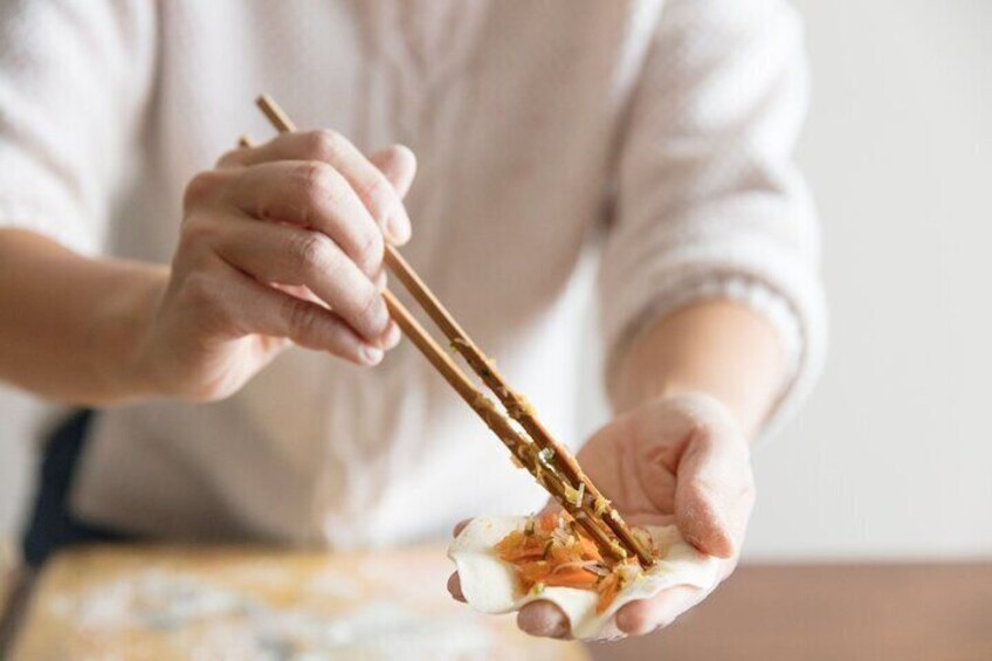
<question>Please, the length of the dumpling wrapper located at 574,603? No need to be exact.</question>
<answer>~92 mm</answer>
